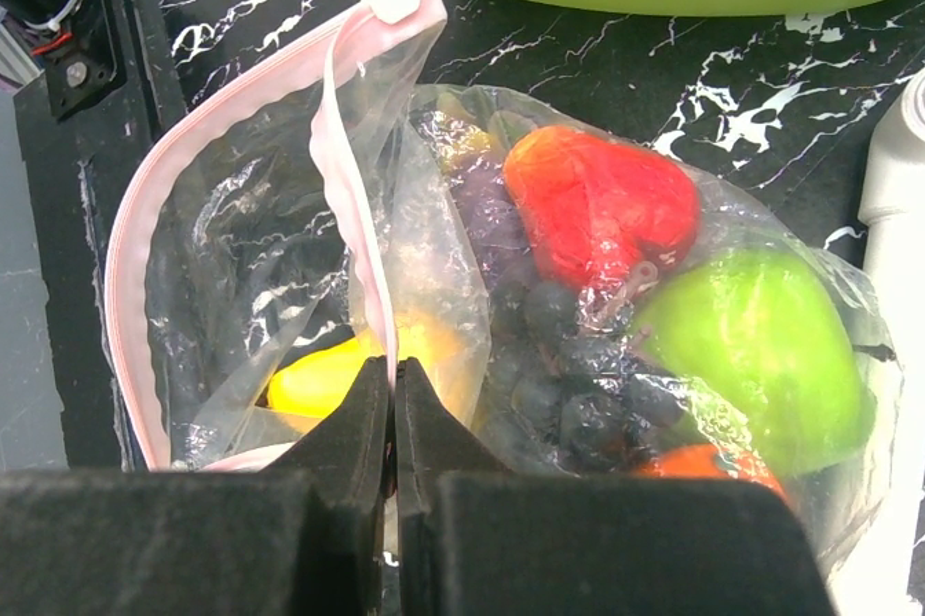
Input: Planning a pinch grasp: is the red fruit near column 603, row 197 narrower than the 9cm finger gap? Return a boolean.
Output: True
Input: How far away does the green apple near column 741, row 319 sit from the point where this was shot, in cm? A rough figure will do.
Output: Approx. 17cm.
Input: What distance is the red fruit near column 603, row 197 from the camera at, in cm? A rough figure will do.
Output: Approx. 20cm.
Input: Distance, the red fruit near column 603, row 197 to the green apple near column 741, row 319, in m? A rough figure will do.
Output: Approx. 0.06m.
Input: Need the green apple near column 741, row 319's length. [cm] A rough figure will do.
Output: Approx. 7cm.
